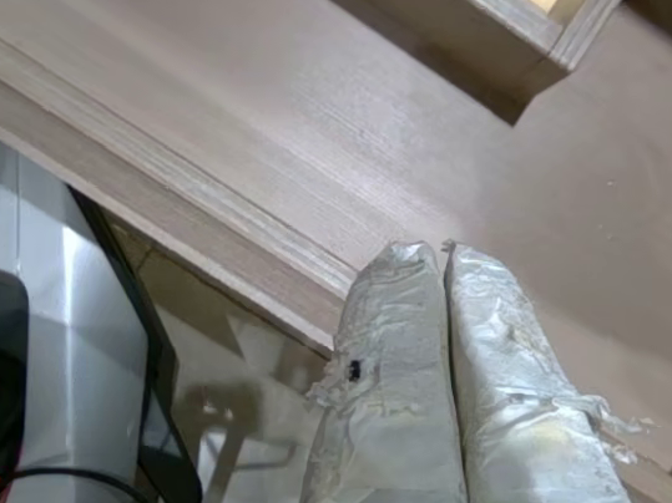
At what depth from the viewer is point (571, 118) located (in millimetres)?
550

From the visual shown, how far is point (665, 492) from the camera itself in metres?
0.46

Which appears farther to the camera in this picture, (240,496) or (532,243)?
(240,496)

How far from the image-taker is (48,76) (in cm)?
53.2

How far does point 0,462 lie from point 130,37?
1.116 ft

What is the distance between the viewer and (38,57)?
537 mm

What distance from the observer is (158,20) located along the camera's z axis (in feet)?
1.77

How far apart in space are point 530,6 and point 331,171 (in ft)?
0.57

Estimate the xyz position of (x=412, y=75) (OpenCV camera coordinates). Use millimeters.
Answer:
(52, -117, 545)

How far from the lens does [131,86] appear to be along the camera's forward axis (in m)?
0.54

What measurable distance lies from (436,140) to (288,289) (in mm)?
198

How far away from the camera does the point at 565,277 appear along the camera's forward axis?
55.2cm

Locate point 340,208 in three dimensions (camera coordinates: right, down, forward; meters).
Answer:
(0.005, -0.028, 0.546)

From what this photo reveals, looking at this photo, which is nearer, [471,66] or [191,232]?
[191,232]

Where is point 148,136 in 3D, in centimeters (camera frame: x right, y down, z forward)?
(-12.2, -7.5, 54.4)

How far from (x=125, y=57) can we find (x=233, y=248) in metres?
0.20

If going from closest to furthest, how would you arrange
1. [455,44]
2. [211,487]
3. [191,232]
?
[191,232] → [455,44] → [211,487]

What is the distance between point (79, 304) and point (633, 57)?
0.42 metres

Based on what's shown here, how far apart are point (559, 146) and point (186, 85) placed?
0.25 metres

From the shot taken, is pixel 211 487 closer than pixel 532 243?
No

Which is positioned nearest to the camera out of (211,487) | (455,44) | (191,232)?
(191,232)

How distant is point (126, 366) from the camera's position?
0.58 meters

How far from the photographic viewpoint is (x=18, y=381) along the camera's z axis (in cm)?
57.8
